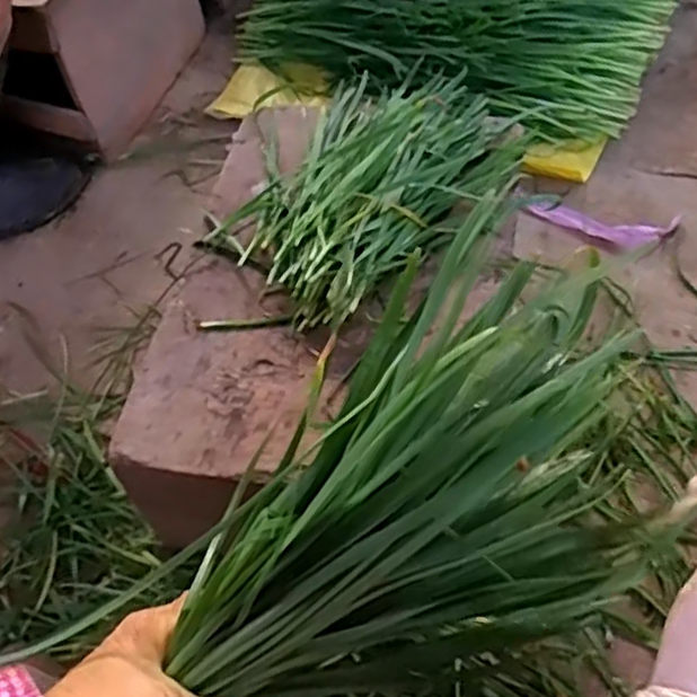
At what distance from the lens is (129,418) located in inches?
22.94

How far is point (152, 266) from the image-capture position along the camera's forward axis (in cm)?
95.7

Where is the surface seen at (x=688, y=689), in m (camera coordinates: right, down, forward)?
(0.132, 0.133, 0.287)

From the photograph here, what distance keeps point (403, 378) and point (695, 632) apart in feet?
0.52

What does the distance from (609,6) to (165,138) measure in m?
0.67

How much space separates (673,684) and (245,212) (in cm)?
52.1

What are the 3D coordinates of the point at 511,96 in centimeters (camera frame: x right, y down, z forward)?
(22.7, -35.1, 102.4)

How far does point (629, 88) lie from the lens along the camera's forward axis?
100.6cm

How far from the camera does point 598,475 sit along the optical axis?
745 mm

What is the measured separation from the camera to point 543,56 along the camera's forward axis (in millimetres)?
1033

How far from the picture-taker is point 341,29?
1119mm

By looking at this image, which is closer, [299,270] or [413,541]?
[413,541]

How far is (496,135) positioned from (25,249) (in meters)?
0.64

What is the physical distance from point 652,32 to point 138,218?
758mm

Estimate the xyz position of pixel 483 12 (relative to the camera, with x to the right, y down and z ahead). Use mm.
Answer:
(192, -477, 1047)

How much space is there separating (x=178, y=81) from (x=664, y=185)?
75.2 cm

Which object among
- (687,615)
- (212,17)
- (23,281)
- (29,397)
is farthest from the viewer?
(212,17)

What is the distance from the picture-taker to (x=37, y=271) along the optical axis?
96.1cm

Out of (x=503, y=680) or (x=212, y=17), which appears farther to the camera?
(x=212, y=17)

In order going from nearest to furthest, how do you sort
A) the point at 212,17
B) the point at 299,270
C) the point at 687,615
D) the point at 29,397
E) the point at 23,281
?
the point at 687,615 → the point at 299,270 → the point at 29,397 → the point at 23,281 → the point at 212,17

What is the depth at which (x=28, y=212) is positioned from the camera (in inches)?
39.34

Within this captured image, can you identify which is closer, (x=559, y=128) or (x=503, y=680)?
(x=503, y=680)

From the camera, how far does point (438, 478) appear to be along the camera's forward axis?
319 millimetres
